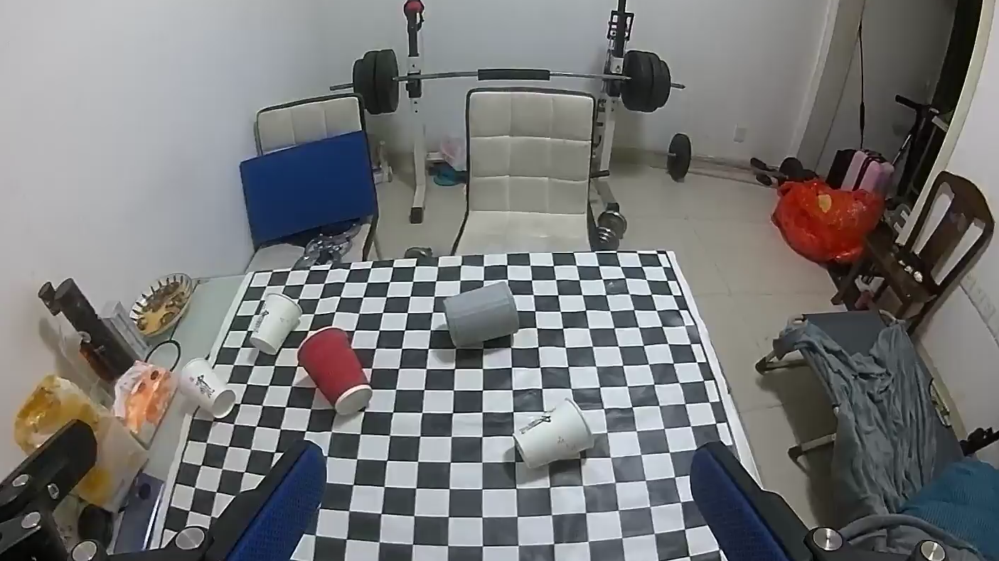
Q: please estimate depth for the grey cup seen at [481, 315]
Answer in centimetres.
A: 66.1
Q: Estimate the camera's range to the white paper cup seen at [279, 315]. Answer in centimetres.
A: 67.4
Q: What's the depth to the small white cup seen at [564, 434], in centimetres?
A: 54.1
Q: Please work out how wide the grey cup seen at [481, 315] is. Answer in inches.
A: 4.2
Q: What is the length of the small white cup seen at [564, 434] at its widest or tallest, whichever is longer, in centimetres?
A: 9.4
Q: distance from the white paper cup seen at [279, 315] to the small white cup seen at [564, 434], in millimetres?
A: 500
